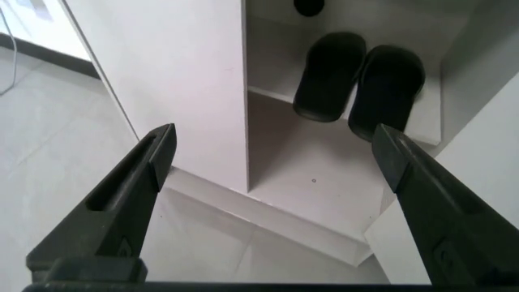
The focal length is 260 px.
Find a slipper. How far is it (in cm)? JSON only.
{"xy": [336, 55], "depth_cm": 44.9}
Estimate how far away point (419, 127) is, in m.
0.37
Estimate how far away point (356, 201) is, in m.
0.55
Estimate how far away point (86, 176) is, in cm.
74.7
